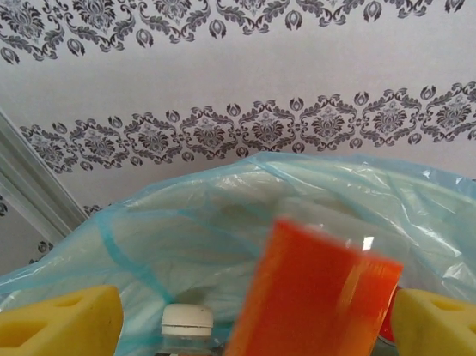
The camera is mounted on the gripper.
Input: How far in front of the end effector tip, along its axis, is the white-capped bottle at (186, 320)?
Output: 0.074 m.
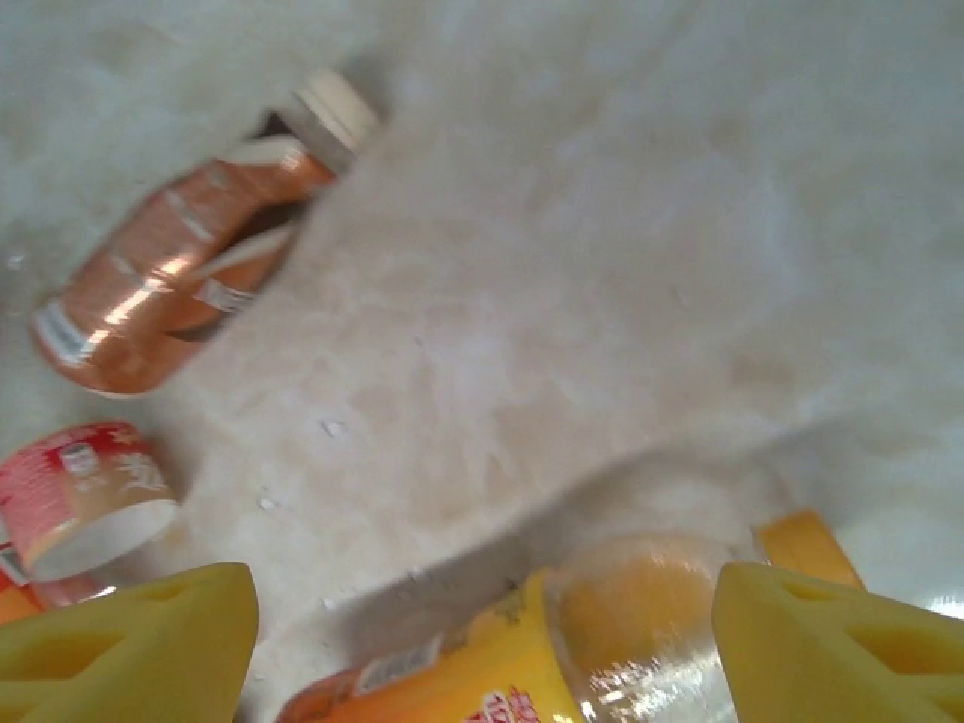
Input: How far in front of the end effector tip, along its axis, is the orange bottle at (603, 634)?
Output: 0.054 m.
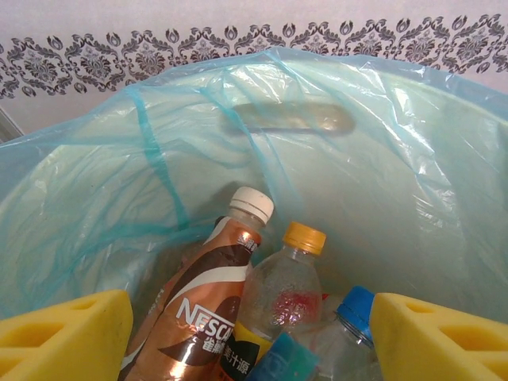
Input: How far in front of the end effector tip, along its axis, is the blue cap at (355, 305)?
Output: 0.068 m.
